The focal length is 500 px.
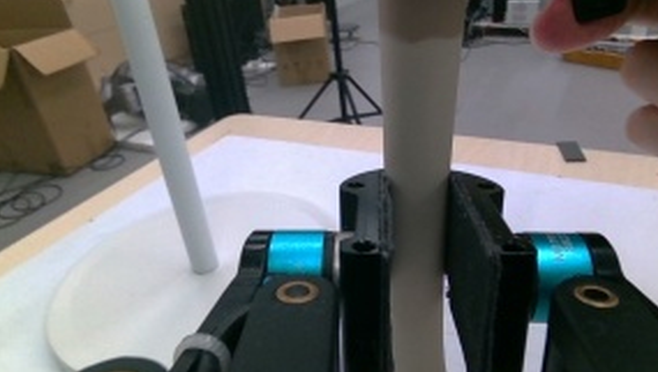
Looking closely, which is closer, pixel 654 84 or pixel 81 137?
pixel 654 84

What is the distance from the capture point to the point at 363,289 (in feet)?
0.245

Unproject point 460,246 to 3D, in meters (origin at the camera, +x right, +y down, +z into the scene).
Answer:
(0.024, 0.011, 0.088)

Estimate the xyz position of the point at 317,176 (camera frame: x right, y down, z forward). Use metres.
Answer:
(-0.010, -0.009, 0.492)

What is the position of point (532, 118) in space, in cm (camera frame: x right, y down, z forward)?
(86.8, -28.6, 207.4)

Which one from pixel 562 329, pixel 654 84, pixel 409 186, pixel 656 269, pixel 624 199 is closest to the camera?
pixel 562 329

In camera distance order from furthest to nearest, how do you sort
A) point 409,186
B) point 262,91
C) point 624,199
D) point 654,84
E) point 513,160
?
1. point 262,91
2. point 513,160
3. point 624,199
4. point 654,84
5. point 409,186

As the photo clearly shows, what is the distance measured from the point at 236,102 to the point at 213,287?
1.156 metres

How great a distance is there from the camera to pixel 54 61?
191.3cm

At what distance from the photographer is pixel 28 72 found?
190.9 centimetres

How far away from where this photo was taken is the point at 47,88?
1.986m

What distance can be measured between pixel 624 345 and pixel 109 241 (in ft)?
1.360

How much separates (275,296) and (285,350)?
1.1cm

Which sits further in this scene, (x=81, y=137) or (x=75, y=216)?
(x=81, y=137)

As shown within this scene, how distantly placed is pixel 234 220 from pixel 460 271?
0.346 m

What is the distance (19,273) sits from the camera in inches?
16.12

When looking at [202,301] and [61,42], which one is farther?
[61,42]

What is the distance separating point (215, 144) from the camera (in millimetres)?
595

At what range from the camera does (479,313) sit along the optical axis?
7.7cm

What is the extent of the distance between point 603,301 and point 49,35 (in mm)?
2239

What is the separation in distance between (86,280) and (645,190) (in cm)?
44.7

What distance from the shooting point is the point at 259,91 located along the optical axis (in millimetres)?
2747

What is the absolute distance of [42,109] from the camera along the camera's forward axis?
1.980 meters
